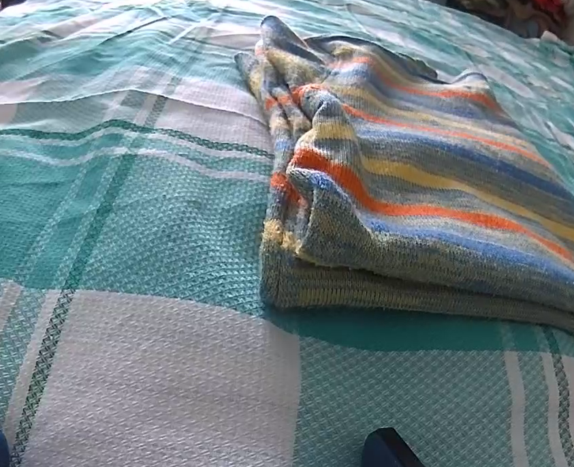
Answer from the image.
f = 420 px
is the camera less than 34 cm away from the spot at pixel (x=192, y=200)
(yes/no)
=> yes
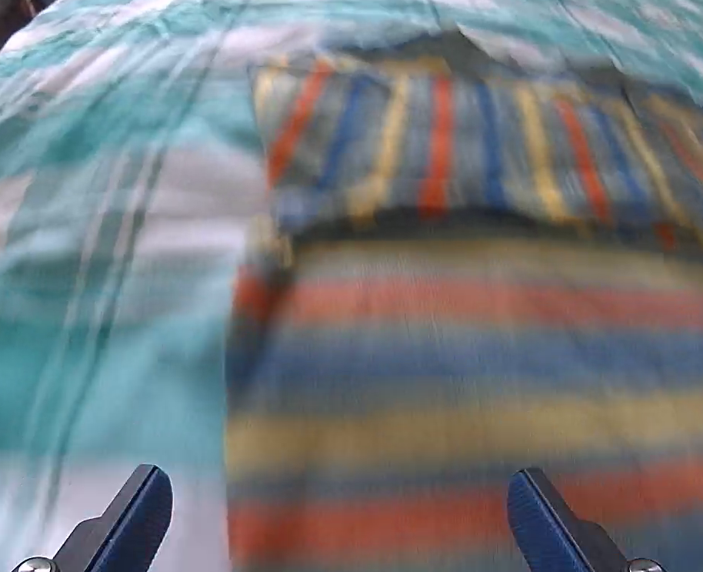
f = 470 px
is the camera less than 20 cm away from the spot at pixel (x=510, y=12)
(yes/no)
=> no
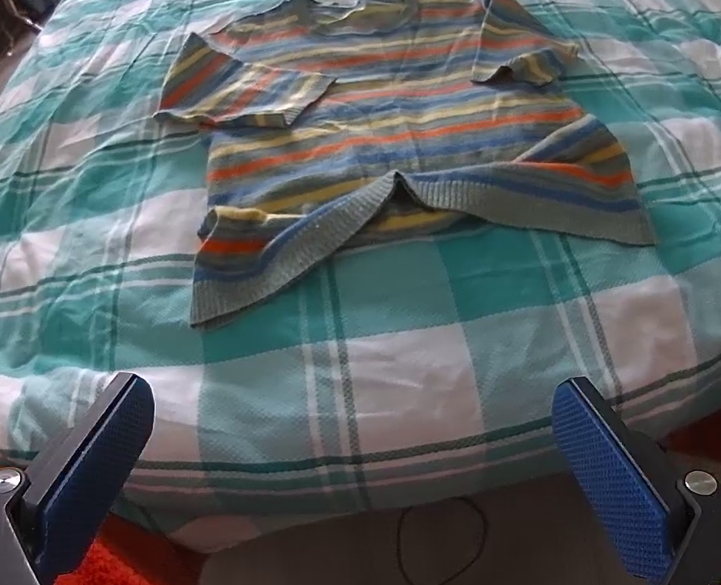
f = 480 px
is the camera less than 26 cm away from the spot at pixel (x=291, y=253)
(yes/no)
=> no
